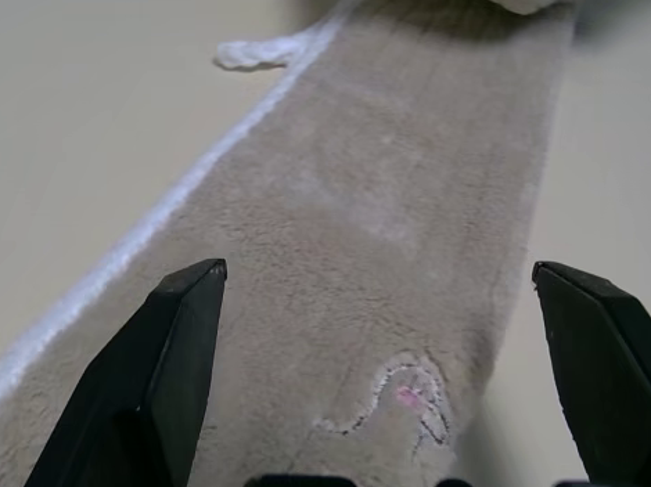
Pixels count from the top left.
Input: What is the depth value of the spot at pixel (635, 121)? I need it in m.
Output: 0.253 m
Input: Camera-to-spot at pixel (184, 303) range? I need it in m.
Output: 0.097 m
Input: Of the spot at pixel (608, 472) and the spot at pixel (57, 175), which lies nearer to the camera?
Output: The spot at pixel (608, 472)
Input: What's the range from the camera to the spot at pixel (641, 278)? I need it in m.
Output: 0.191 m
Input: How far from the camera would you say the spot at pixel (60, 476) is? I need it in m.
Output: 0.064 m
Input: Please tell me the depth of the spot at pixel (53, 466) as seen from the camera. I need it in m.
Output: 0.065 m
